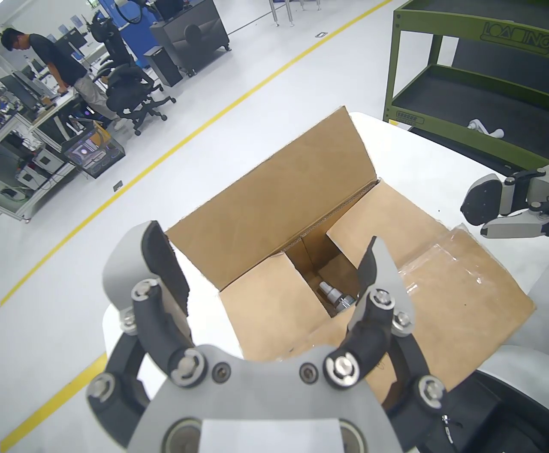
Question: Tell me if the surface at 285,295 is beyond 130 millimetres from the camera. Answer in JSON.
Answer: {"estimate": true}

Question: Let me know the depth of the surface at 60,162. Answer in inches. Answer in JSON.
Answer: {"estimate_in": 90.3}

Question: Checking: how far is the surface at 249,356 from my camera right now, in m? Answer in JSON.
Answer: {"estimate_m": 0.253}

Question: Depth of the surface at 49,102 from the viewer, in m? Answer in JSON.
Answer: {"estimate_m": 2.007}

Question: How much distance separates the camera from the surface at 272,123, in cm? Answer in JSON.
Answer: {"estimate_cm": 174.6}

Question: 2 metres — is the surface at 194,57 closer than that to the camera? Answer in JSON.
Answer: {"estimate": false}

